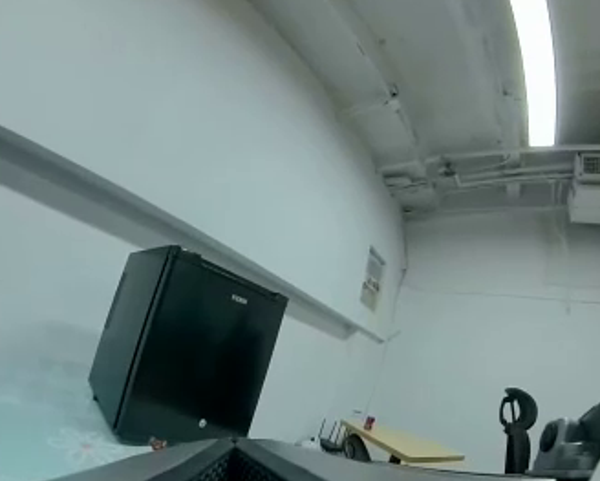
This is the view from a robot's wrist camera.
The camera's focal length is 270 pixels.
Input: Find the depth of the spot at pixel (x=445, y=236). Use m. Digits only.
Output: 3.132
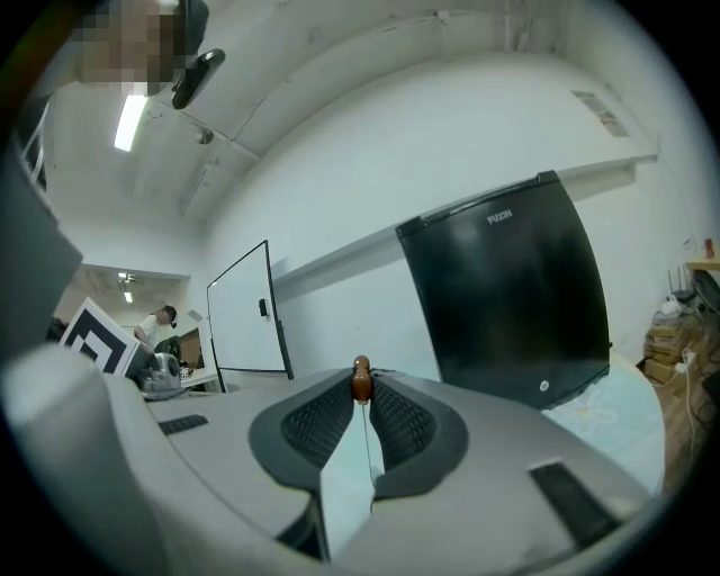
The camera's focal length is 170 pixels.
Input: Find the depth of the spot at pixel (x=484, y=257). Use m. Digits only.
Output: 0.273
